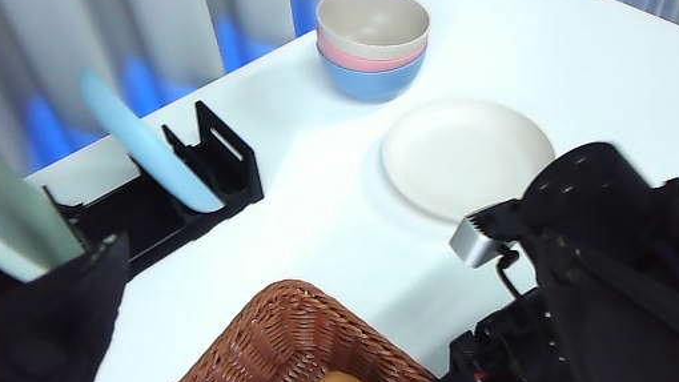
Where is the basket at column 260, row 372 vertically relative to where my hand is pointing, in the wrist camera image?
29.6 centimetres down
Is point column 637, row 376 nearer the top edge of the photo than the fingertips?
No
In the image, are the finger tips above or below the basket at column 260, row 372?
Above
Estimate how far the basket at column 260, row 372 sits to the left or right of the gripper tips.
6.3 centimetres to the left
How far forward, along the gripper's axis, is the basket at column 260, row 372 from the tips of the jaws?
Approximately 29.1 centimetres
